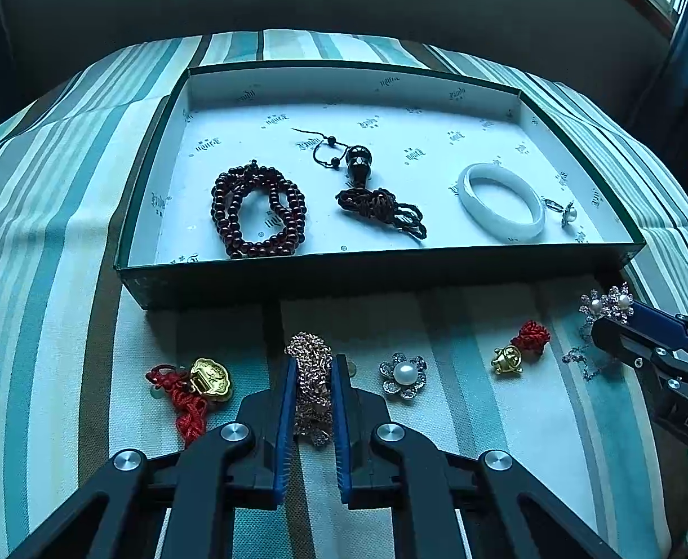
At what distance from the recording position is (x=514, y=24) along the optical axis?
2.082 feet

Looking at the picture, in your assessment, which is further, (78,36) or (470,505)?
(78,36)

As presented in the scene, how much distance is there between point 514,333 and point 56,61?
0.992 meters

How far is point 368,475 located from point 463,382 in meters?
0.097

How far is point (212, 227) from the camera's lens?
179 mm

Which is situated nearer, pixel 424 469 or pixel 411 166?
pixel 424 469

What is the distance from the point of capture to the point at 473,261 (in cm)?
15.6

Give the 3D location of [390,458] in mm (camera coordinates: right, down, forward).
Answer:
(12, 42, 73)

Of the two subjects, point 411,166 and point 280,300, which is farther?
point 411,166

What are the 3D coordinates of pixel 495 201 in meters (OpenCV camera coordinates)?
(0.109, -0.055, 0.227)

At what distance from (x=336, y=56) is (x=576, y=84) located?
937 mm

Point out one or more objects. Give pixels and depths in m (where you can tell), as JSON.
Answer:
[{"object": "rose-gold chain bracelet", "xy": [311, 390]}, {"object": "small pearl flower", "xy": [404, 374], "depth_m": 0.142}, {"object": "dark red bead bracelet", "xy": [257, 209]}, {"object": "white bangle", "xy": [500, 201]}, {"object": "green box", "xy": [370, 271], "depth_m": 0.149}, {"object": "thin chain", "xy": [581, 357]}]

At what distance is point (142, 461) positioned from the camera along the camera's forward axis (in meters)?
0.060

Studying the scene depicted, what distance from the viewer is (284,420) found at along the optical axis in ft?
0.279

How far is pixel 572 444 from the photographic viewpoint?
13.7 centimetres

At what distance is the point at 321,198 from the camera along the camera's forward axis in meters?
0.202

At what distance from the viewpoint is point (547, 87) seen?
1.674 feet

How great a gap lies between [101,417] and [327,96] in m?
0.289
